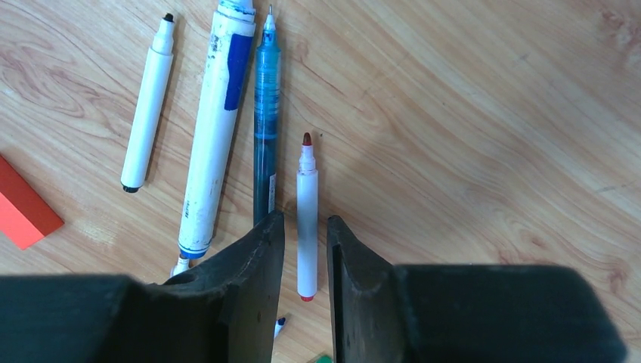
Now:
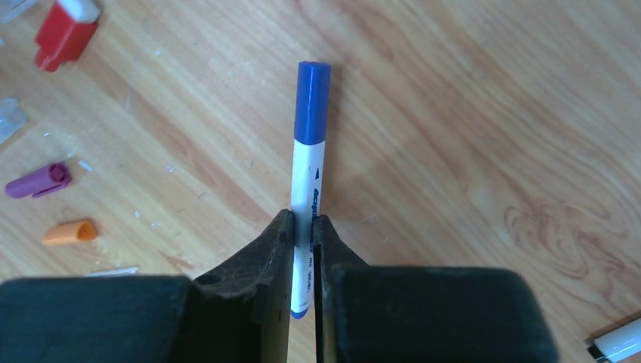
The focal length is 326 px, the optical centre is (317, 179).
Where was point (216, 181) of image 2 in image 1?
out of view
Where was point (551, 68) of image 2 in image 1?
out of view
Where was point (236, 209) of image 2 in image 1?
out of view
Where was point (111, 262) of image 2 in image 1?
out of view
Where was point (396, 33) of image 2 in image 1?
out of view
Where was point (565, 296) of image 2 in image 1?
[87, 138]
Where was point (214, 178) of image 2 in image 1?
out of view
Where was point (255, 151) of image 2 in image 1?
out of view
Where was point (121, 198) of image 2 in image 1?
out of view
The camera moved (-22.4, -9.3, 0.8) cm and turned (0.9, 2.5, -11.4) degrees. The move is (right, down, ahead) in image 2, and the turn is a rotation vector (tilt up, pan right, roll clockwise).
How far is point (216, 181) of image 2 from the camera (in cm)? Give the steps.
In image 1: out of view, so can't triangulate
Depth by eye ≈ 16.3 cm
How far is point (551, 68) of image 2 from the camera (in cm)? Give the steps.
In image 1: out of view, so can't triangulate
Depth by eye ≈ 11.4 cm
